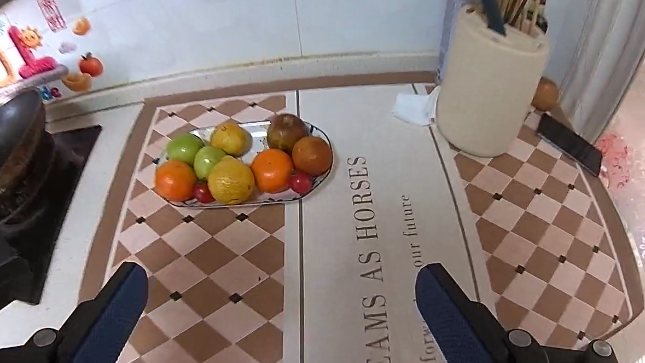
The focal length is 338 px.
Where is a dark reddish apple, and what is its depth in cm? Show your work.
Pixel: (287, 130)
Endpoints: (270, 148), (300, 118)
Size in the image = √((300 - 270)² + (148 - 118)²) = 42 px
Physical size ≈ 6.3 cm
Distance from the camera = focal length · physical size / size in the image = 338 · 6.3 / 42 = 50.7 cm
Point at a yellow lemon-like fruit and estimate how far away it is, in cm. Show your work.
Pixel: (231, 180)
Endpoints: (214, 165), (248, 200)
Size in the image = √((248 - 214)² + (200 - 165)²) = 49 px
Physical size ≈ 6.6 cm
Distance from the camera = focal length · physical size / size in the image = 338 · 6.6 / 49 = 45.5 cm
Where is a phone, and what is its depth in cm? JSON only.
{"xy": [569, 144], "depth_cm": 46.3}
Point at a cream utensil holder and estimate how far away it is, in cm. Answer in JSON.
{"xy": [491, 89], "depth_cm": 39.7}
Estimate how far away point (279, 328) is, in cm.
38.2
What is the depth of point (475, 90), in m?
0.418
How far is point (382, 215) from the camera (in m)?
0.458
